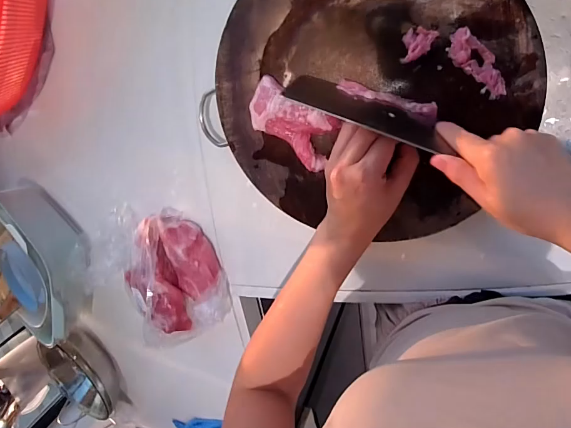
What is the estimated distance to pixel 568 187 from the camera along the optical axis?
0.21m

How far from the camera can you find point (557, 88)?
483 mm

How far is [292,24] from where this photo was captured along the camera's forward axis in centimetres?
35.5

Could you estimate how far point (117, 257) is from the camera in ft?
1.84

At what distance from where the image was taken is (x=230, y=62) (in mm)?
393

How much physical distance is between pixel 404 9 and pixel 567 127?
39.7 centimetres

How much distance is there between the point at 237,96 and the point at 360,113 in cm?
16.2

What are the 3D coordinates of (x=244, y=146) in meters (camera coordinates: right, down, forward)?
(-0.047, -0.073, 0.419)

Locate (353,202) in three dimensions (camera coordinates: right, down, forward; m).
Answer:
(0.059, -0.010, 0.331)

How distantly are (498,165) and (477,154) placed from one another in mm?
21

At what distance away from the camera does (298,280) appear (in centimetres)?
38.6

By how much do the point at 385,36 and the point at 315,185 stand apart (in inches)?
6.63

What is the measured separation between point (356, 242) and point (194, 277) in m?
0.26

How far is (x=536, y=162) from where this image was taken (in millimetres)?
217

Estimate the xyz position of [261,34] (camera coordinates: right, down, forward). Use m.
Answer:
(-0.031, -0.184, 0.370)

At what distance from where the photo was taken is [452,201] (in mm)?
364

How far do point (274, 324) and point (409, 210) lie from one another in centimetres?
18.4

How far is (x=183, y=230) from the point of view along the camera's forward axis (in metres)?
0.51
